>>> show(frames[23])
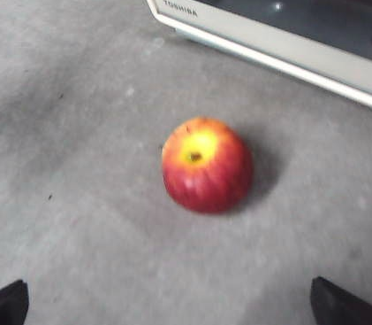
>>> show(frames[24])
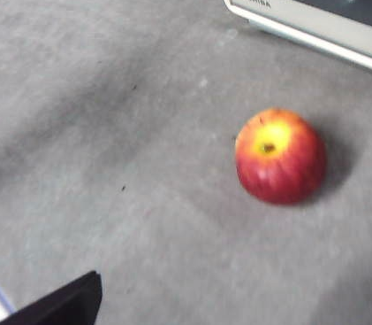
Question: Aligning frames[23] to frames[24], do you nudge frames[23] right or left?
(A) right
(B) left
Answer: A

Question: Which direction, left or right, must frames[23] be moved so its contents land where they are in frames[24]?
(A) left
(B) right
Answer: B

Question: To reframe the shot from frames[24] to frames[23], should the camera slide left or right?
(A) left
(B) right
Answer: B

